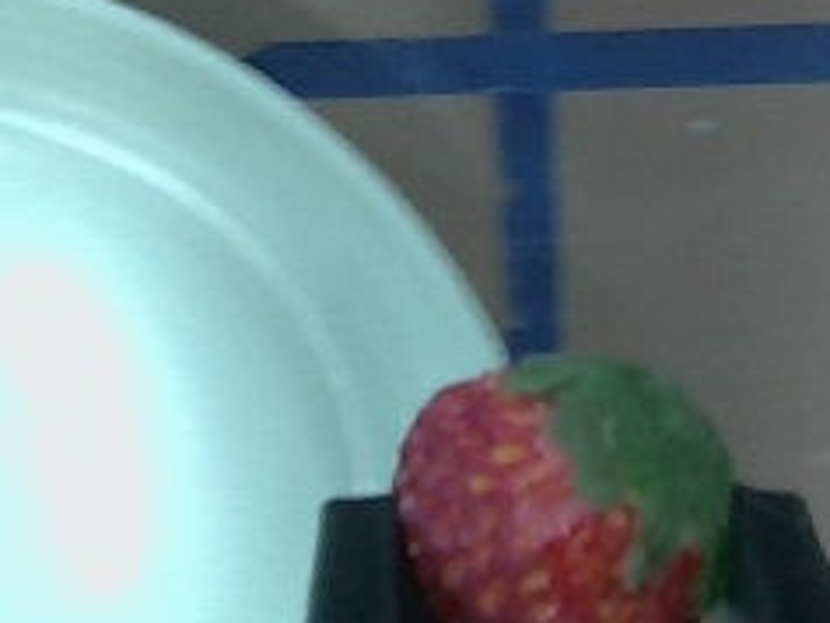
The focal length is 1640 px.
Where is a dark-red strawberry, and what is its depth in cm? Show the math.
Location: (565, 484)
Edges: (404, 532), (726, 532)
Size in pixels = 726 - 404 = 322 px
Real size ~ 3.0 cm
Distance from the camera = focal length * real size / size in pixels = 1640 * 3.0 / 322 = 15.3 cm
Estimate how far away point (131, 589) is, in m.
0.285
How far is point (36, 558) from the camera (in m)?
0.283
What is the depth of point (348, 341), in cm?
26.6
